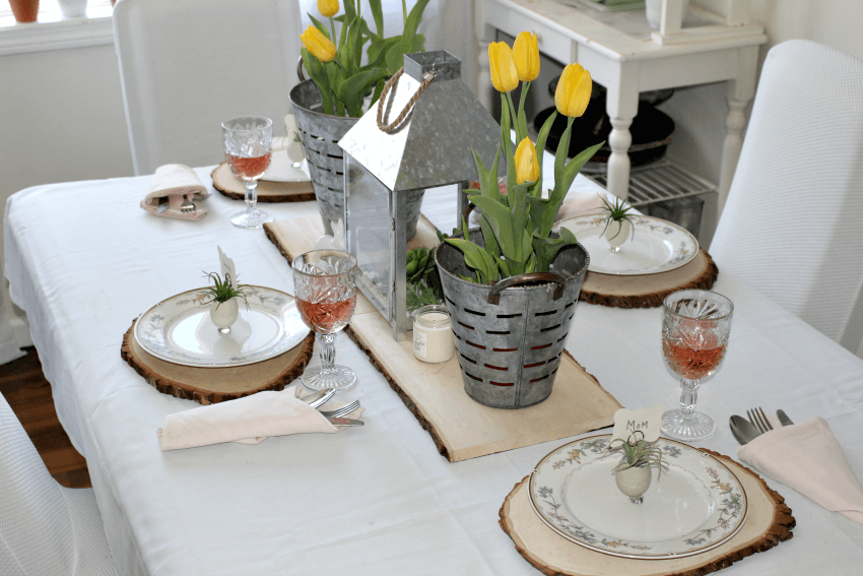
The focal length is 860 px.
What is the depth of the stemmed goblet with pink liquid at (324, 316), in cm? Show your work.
Endpoints: (324, 248), (324, 388)
Physical size ≈ 17.2 cm
Apparent size = 388 − 248 = 140 px
Depth = focal length × physical size ÷ apparent size = 860 × 17.2 ÷ 140 = 105.7 cm
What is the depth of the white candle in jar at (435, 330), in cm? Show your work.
Endpoints: (433, 304), (433, 363)
Physical size ≈ 7.6 cm
Apparent size = 363 − 304 = 59 px
Depth = focal length × physical size ÷ apparent size = 860 × 7.6 ÷ 59 = 110.8 cm
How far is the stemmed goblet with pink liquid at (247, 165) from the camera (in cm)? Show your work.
Endpoints: (246, 116), (248, 228)
Physical size ≈ 19.9 cm
Apparent size = √((248 − 246)² + (228 − 116)²) = 112 px
Depth = focal length × physical size ÷ apparent size = 860 × 19.9 ÷ 112 = 152.8 cm
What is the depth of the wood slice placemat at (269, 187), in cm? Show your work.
Endpoints: (211, 175), (315, 199)
Physical size ≈ 20.6 cm
Apparent size = √((315 − 211)² + (199 − 175)²) = 107 px
Depth = focal length × physical size ÷ apparent size = 860 × 20.6 ÷ 107 = 165.6 cm
